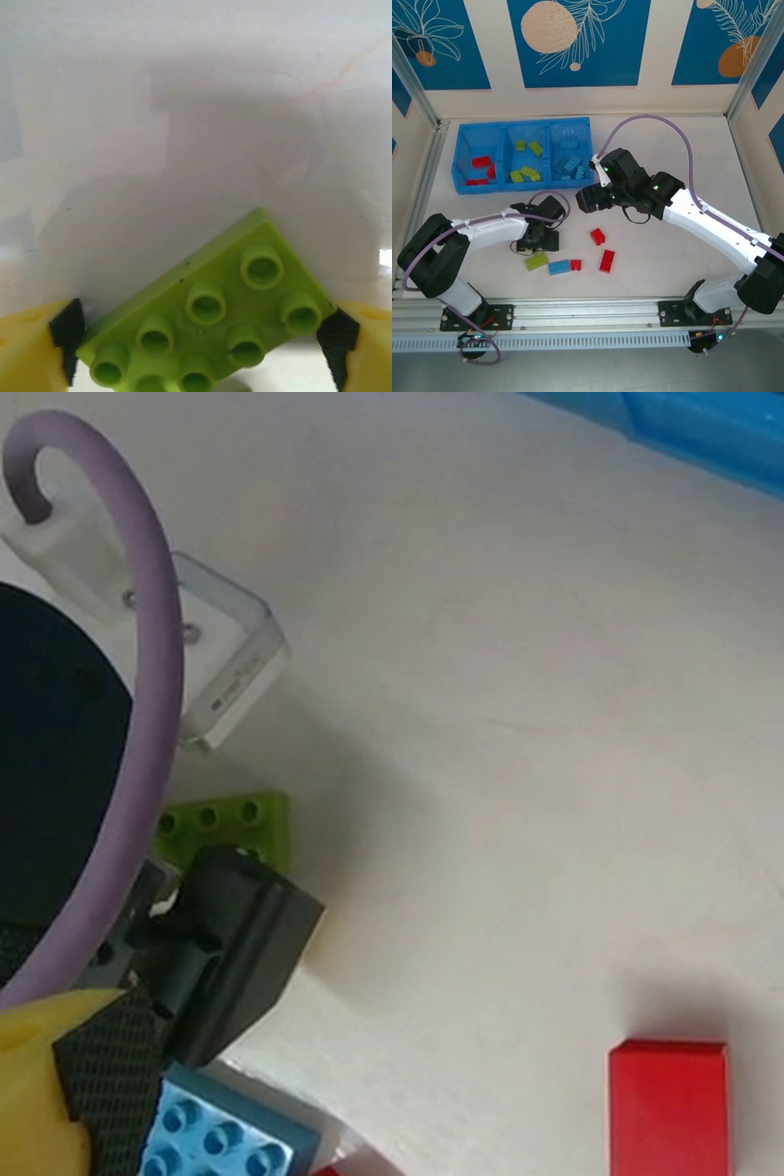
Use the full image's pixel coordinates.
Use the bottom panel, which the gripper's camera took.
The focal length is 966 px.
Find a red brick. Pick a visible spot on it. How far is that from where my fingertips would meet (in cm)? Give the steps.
Where the fingertips would meet: pixel (521, 1040), depth ≈ 9.4 cm
Red brick: pixel (672, 1125), depth ≈ 25.6 cm
Forward = object depth - fingertip depth = 25.6 - 9.4 = 16.2 cm
Right of the fingertips ≈ 4.3 cm
Down from the fingertips ≈ 8.1 cm
Total distance = √(forward² + right² + down²) = √(16.2² + 4.3² + 8.1²) = 18.6 cm
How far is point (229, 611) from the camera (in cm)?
24.7
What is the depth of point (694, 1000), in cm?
29.1
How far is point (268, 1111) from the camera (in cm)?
31.2
